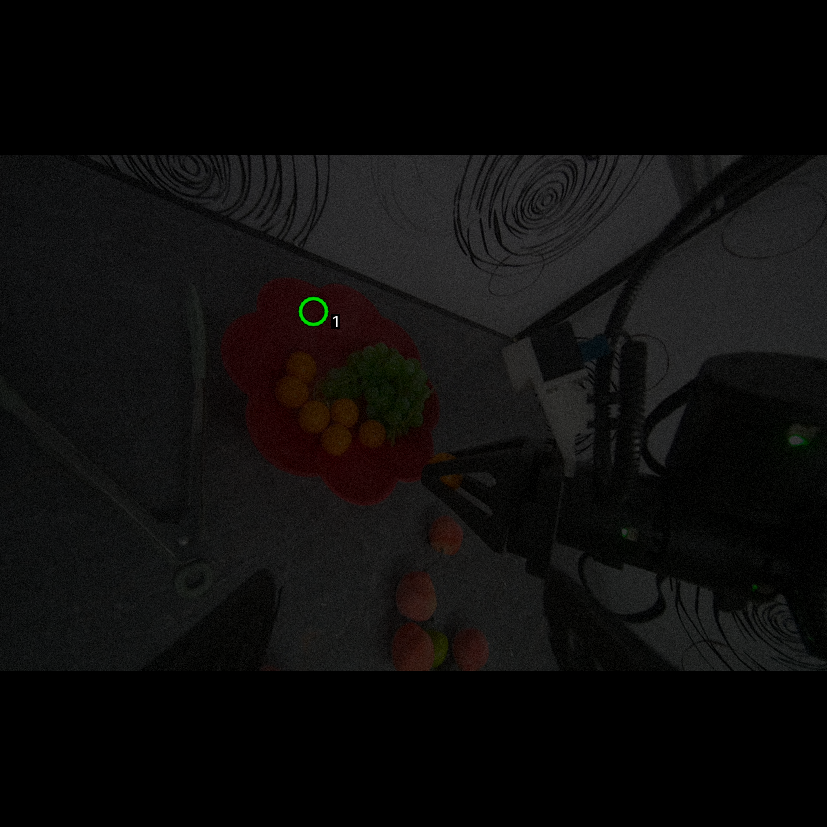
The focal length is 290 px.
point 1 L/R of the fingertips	left
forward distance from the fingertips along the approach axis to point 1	0.303 meters
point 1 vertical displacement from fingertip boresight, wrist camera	up 0.038 meters
